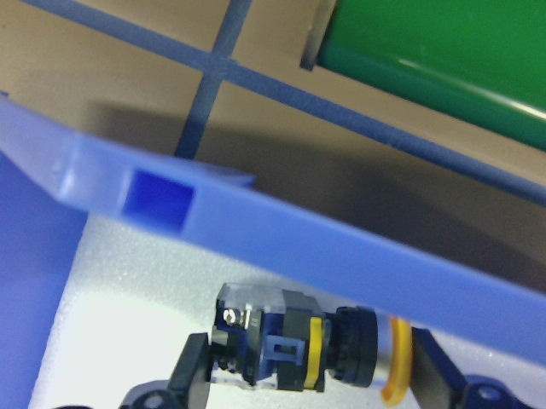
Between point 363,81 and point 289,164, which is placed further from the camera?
point 289,164

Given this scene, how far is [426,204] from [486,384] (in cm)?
10.6

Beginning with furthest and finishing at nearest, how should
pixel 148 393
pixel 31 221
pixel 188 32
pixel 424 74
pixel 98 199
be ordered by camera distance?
pixel 188 32
pixel 31 221
pixel 424 74
pixel 148 393
pixel 98 199

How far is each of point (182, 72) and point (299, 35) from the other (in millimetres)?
61

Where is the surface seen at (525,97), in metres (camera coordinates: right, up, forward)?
(0.083, 0.036, 0.130)

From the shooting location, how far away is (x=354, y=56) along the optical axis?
133 mm

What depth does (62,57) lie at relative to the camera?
0.647ft

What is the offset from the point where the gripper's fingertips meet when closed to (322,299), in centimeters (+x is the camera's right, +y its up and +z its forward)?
(0.8, 1.6, 1.6)

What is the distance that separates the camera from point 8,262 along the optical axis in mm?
153

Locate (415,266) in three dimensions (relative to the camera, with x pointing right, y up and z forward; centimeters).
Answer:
(2.3, -1.0, 6.6)

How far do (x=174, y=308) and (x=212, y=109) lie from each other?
98mm

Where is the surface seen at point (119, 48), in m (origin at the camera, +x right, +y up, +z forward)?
(-0.077, 0.079, 0.197)

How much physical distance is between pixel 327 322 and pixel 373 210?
0.078m

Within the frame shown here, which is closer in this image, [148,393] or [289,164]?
[148,393]

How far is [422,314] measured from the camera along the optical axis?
0.067 m

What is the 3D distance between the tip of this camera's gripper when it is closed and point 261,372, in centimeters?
3.0

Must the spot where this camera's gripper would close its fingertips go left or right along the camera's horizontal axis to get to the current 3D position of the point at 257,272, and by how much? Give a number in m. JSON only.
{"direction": "left", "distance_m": 0.021}

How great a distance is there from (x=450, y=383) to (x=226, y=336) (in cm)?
7.2

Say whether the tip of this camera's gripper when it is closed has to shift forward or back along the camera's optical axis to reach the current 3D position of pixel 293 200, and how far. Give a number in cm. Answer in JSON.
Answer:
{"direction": "forward", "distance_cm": 4.1}

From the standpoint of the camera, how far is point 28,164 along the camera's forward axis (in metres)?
0.079

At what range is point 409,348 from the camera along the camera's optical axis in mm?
143

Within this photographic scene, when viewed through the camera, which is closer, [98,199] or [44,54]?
[98,199]

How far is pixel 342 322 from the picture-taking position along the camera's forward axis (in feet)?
0.482

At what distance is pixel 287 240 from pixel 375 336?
9.5 centimetres

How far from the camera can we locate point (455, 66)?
130mm

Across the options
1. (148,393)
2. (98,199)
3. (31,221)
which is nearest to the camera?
(98,199)

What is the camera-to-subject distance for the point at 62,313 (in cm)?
18.2
